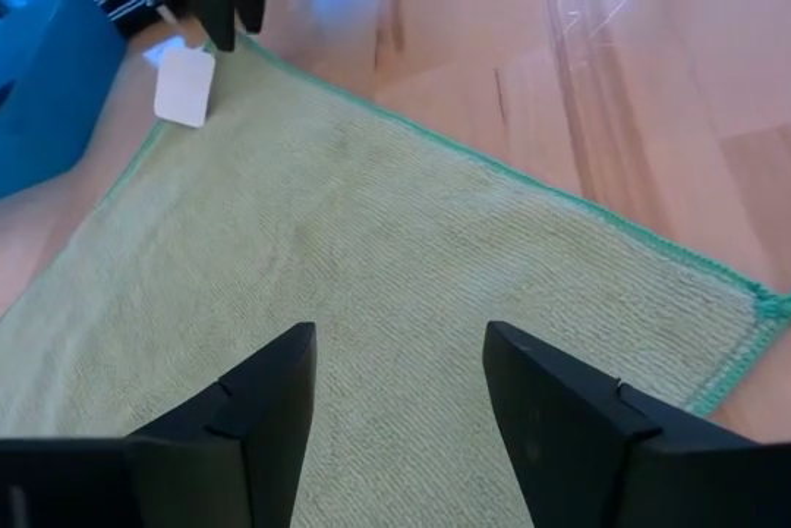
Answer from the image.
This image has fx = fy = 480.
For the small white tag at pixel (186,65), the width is 1.4 inches.
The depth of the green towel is 9.9 inches.
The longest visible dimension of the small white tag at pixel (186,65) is 2.0 inches.
